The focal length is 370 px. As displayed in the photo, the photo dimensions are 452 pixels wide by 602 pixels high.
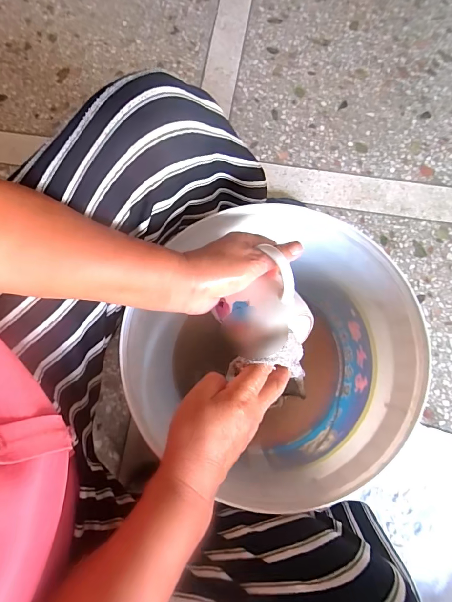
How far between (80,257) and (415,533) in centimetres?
69.9

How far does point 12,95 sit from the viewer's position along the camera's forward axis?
0.865 metres

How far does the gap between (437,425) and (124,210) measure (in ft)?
2.156

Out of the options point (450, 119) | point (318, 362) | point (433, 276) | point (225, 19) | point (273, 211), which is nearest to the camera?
point (273, 211)

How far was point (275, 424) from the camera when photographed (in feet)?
2.026

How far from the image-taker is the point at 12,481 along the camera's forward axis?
216mm

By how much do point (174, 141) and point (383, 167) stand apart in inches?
25.15

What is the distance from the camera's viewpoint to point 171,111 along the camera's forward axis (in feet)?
0.985

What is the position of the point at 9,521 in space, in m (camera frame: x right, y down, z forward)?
(-0.121, 0.123, 0.204)

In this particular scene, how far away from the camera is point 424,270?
2.406ft

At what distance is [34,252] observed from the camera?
27.2 cm

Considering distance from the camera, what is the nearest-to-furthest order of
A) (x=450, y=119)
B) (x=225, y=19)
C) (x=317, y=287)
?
(x=317, y=287), (x=450, y=119), (x=225, y=19)

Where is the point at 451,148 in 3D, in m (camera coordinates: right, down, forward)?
(0.493, -0.333, 0.799)

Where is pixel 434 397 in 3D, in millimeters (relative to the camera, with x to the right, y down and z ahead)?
(387, 179, 678)

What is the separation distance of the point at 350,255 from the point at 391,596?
0.299 meters

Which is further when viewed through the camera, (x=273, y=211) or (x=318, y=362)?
(x=318, y=362)

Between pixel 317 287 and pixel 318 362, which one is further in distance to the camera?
pixel 318 362

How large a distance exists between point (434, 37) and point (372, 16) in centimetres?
15.7

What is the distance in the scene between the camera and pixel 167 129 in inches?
11.65

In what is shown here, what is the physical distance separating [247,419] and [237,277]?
0.390 feet

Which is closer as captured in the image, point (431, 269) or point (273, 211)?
point (273, 211)

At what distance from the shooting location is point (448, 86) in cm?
83.3

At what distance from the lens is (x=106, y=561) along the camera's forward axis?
0.242 meters
